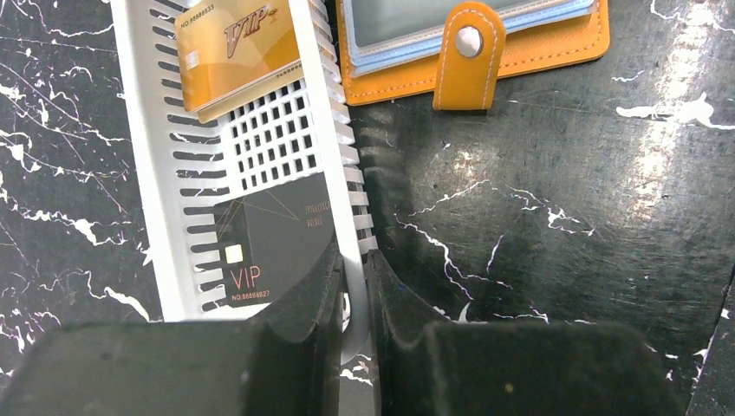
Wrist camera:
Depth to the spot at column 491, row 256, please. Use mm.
152 millimeters
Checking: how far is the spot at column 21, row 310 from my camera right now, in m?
0.311 meters
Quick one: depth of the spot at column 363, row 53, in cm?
16.1 centimeters
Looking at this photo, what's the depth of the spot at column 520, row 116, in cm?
14.6 centimeters
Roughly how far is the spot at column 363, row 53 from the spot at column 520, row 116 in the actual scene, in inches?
2.8 inches
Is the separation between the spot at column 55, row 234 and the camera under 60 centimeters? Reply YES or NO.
YES
